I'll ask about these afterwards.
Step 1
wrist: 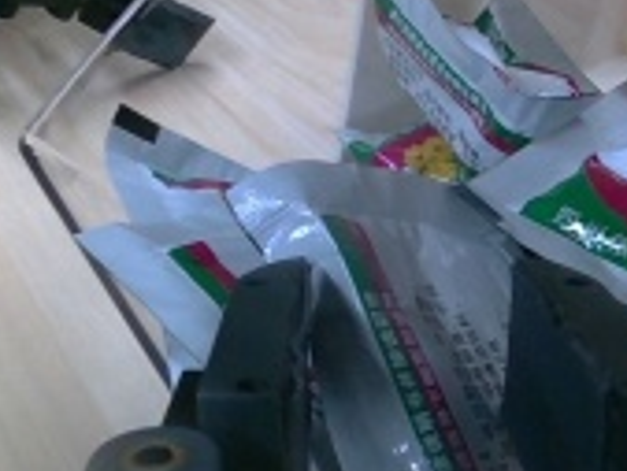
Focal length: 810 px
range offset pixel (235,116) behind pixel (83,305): 4.8 cm.
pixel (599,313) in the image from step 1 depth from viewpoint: 8.6 cm.
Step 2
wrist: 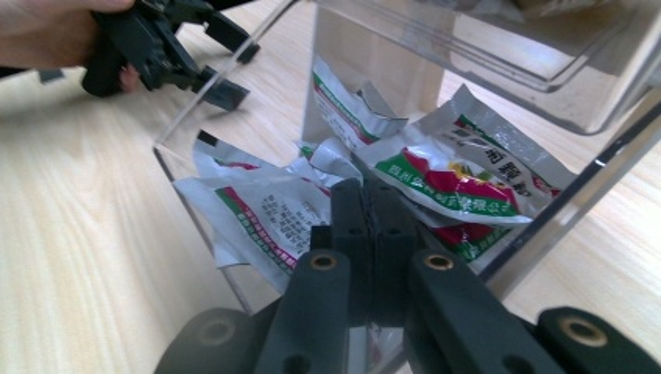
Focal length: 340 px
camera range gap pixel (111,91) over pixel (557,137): 5.2 cm.
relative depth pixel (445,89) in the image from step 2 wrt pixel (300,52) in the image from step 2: -5.8 cm.
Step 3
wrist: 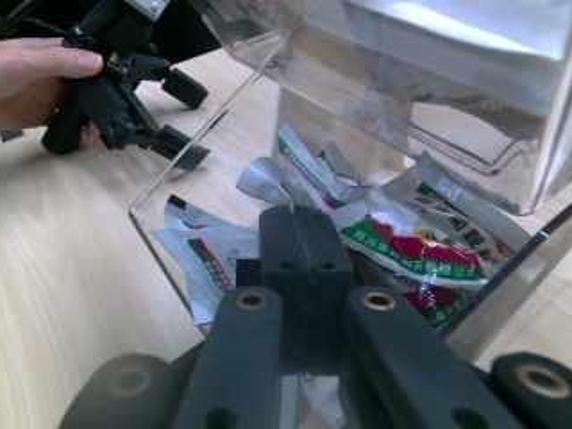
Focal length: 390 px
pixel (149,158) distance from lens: 32.7 cm.
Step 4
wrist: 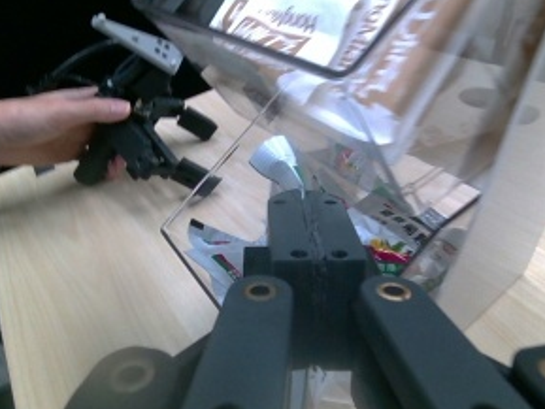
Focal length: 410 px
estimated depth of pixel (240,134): 46.4 cm.
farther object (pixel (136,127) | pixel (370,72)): Pixel (136,127).
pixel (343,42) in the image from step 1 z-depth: 29.5 cm.
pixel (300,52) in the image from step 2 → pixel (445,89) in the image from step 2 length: 15.0 cm.
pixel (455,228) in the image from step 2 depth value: 13.1 cm.
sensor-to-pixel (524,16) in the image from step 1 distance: 20.8 cm.
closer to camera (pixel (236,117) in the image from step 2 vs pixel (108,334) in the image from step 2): Pixel (108,334) in the image from step 2.
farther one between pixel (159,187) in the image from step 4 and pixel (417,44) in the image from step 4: Pixel (159,187) in the image from step 4.
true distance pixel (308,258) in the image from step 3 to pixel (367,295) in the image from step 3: 1.6 cm.
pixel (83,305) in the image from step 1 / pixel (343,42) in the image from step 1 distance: 13.5 cm.
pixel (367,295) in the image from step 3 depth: 7.6 cm.
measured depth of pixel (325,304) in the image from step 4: 8.2 cm.
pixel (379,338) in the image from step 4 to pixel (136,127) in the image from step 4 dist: 33.2 cm.
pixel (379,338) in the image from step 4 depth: 6.4 cm.
